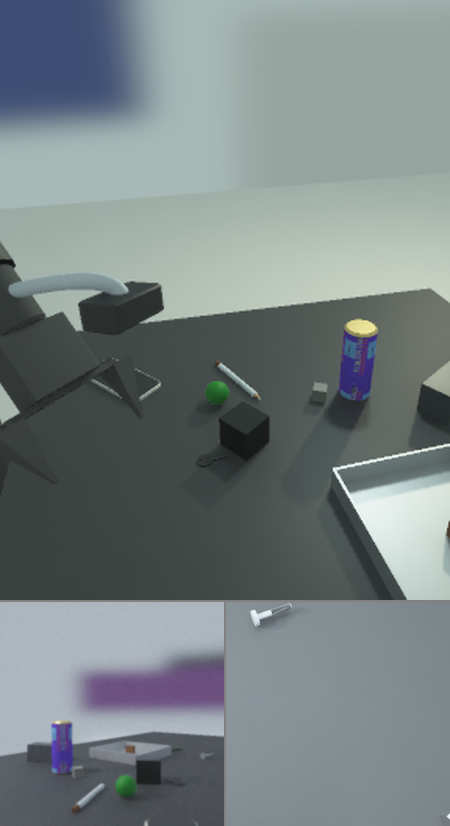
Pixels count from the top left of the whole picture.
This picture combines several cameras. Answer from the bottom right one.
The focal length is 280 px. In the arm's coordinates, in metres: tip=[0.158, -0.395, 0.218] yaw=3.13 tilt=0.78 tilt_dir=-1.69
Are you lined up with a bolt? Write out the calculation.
Bolt: at (268, 613)
Going straight down, the gripper lands at: (283, 772)
Error right in the image ≈ -0.028 m
Error up in the image ≈ 0.193 m
Image right, in the arm's axes = (cos(yaw), sin(yaw)) = (cos(3.13), sin(3.13)) = (-1.000, 0.012)
Image up, in the arm's axes = (-sin(yaw), cos(yaw)) = (-0.012, -1.000)
Move = error right × image right + error up × image up = -0.028 × (-1.000, 0.012) + 0.193 × (-0.012, -1.000) = (0.026, -0.193) m
Goal = tip + move = (0.158, -0.395) + (0.026, -0.193) = (0.184, -0.588) m
Length of the move = √(0.026² + (-0.193)²) = 0.195 m
Lined up (within 0.02 m)? 0.195 ≥ 0.02, so no
